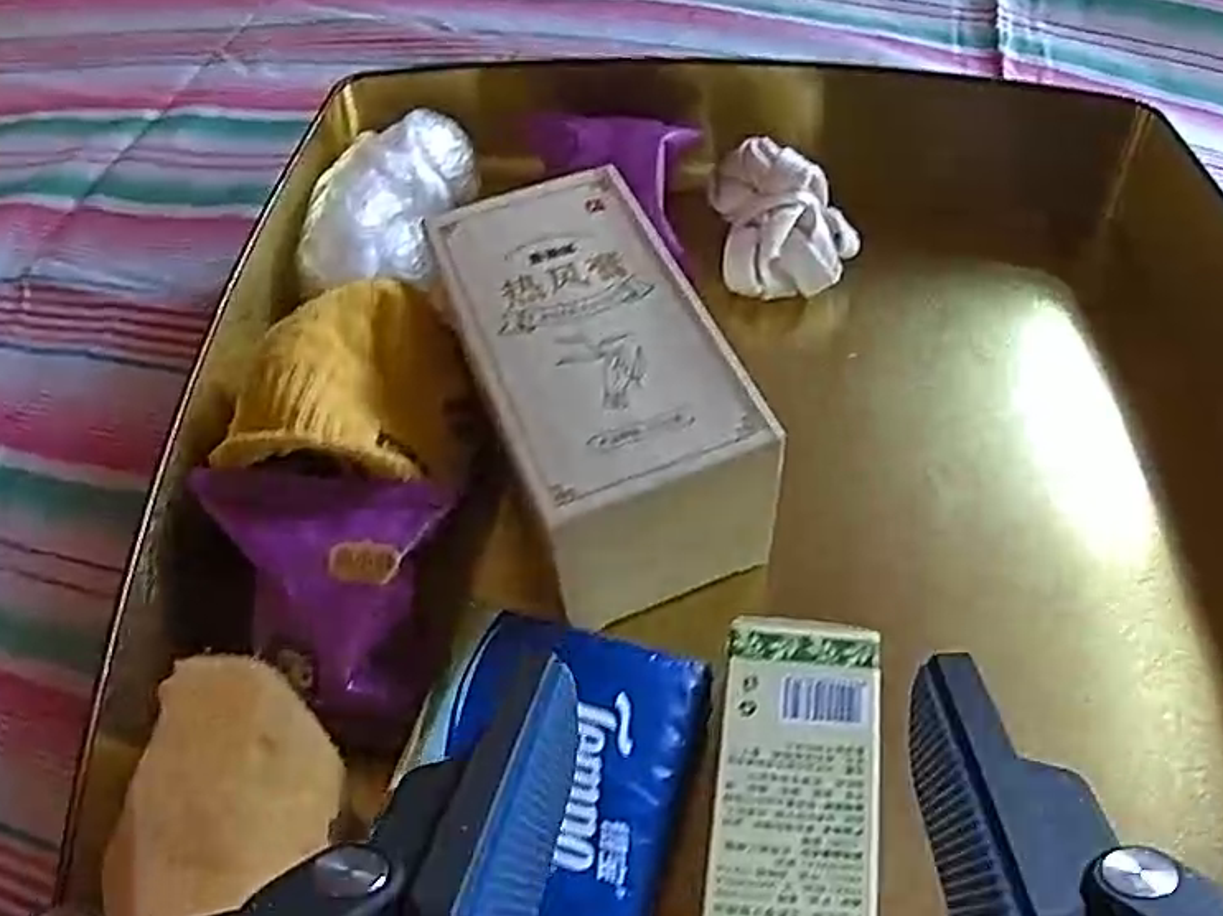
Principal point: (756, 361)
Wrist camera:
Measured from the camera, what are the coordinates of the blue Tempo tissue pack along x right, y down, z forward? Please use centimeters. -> (-1.9, 5.5, 18.8)
